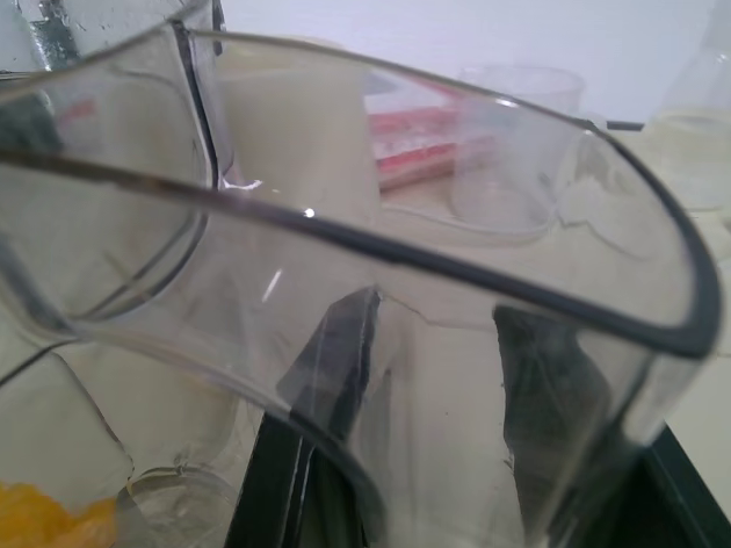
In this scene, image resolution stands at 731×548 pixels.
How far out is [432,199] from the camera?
31.1cm

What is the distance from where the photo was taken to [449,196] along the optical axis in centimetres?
31.4

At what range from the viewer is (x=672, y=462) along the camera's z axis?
64mm

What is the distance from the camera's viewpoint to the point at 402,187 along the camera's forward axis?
1.049 ft

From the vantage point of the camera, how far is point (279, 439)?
0.208 feet

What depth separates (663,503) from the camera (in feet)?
0.200
